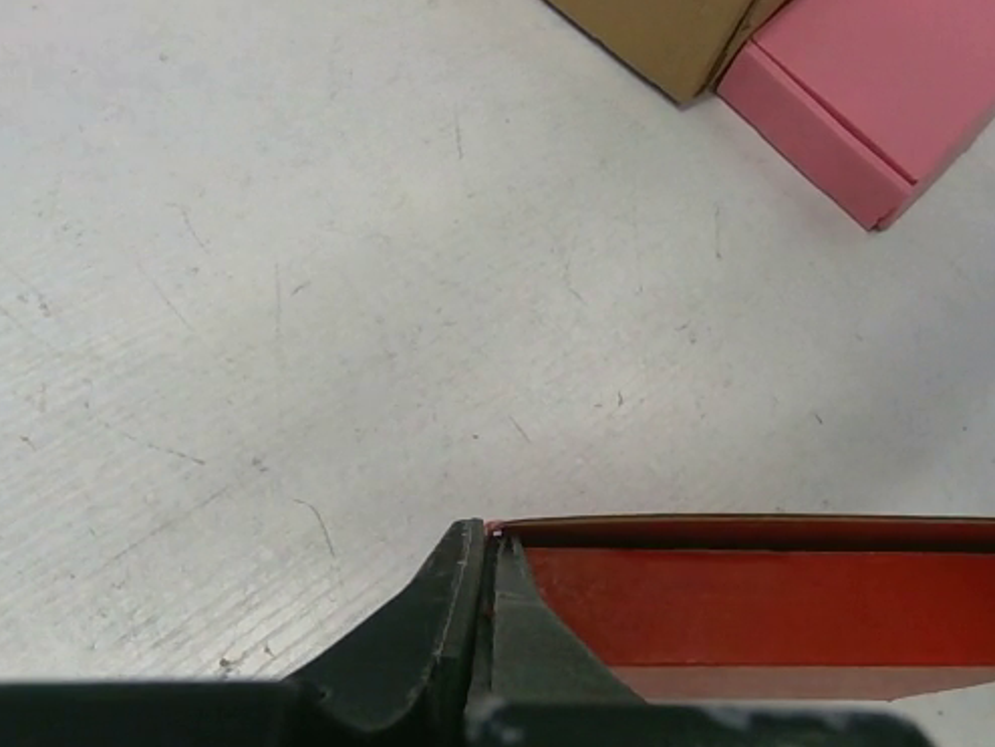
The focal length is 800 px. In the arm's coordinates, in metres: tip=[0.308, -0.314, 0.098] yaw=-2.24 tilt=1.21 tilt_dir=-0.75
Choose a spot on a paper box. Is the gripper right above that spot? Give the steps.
Paper box: at (673, 23)
Where the gripper would land: (437, 606)
Gap right in the picture ≈ 0.072 m
Gap up in the picture ≈ 0.202 m
Picture right, in the arm's axes = (cos(yaw), sin(yaw)) = (cos(-2.24), sin(-2.24)) = (-0.620, -0.784)
Picture up, in the arm's axes = (-sin(yaw), cos(yaw)) = (0.784, -0.620)
Move = gap right * picture right + gap up * picture up = 0.072 * (-0.620, -0.784) + 0.202 * (0.784, -0.620) = (0.114, -0.182) m
Goal = tip + move = (0.308, -0.314) + (0.114, -0.182) = (0.422, -0.496) m
Length of the move = sqrt(0.114^2 + (-0.182)^2) = 0.215 m
Lined up (within 0.02 m)? 0.215 >= 0.02, so no
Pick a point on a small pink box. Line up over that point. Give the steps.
Small pink box: at (885, 69)
Where the gripper would land: (437, 606)
Gap right in the picture ≈ 0.156 m
Gap up in the picture ≈ 0.198 m
Picture right, in the arm's axes = (cos(yaw), sin(yaw)) = (cos(-2.24), sin(-2.24)) = (-0.620, -0.784)
Picture up, in the arm's axes = (-sin(yaw), cos(yaw)) = (0.784, -0.620)
Move = gap right * picture right + gap up * picture up = 0.156 * (-0.620, -0.784) + 0.198 * (0.784, -0.620) = (0.059, -0.245) m
Goal = tip + move = (0.308, -0.314) + (0.059, -0.245) = (0.367, -0.559) m
Length of the move = sqrt(0.059^2 + (-0.245)^2) = 0.252 m
Lined up before the move (within 0.02 m)? 0.252 >= 0.02, so no
